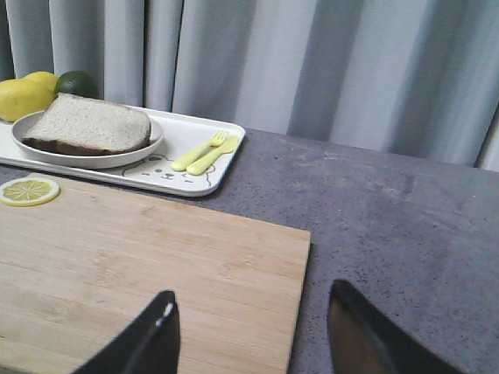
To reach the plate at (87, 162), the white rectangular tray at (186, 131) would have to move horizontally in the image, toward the left.
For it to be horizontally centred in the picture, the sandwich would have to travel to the right.
